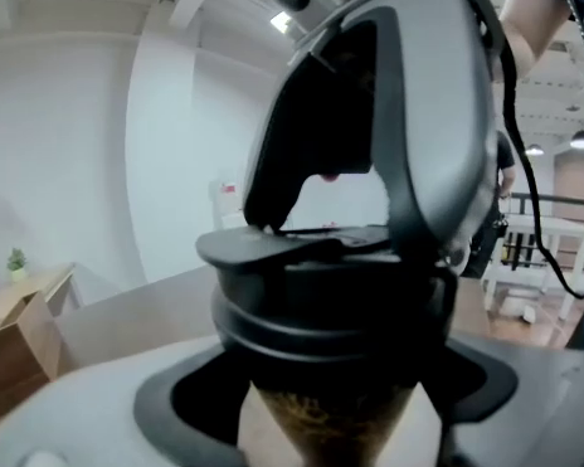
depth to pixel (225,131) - 6.0ft
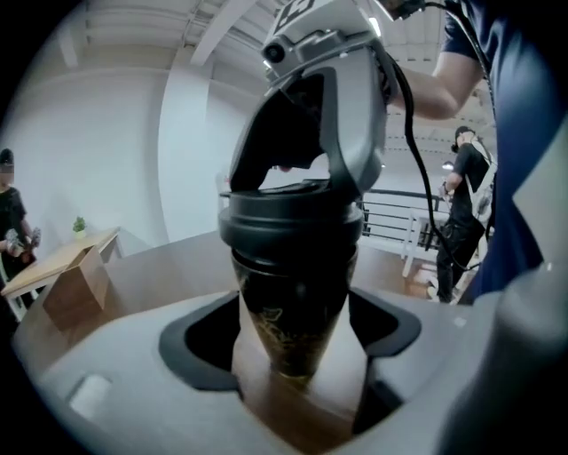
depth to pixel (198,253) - 1.4ft
